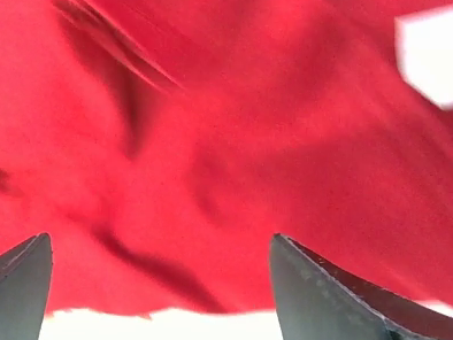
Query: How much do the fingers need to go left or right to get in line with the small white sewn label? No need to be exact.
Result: Right: 4 inches
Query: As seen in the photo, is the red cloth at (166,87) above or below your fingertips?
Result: Above
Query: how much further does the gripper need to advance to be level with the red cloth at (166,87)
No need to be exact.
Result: 4 inches
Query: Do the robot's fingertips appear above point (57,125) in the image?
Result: No
